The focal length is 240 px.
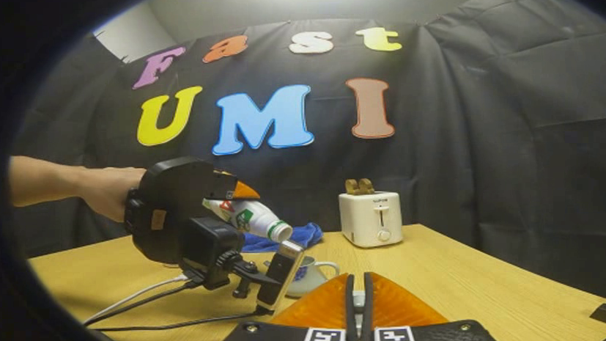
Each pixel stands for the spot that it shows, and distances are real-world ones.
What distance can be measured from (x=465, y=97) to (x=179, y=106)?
106.3 cm

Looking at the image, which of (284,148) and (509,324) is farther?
(284,148)

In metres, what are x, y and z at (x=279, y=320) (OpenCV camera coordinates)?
(-0.013, 0.070, 0.079)

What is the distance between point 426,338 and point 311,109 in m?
0.77

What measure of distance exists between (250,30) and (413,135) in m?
1.03

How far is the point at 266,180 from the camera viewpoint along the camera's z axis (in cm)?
73.0

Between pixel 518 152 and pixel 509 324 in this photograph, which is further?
pixel 518 152

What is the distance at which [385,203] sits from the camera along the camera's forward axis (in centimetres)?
48.8

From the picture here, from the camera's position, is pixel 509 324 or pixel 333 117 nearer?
pixel 509 324

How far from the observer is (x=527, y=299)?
0.430 feet

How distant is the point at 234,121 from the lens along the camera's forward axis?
0.77m

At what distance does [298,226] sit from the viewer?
71.8cm

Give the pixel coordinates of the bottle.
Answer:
(247, 218)

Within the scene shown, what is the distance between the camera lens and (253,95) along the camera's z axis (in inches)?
31.56

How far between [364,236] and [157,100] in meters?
1.01

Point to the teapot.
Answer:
(312, 273)

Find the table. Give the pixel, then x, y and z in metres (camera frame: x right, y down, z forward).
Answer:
[497,294], at (0.232, 0.171, 0.173)

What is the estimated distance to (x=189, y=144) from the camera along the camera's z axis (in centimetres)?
77.1

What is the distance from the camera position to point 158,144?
2.573 ft

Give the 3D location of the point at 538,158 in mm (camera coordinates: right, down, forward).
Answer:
(621, -58, 387)
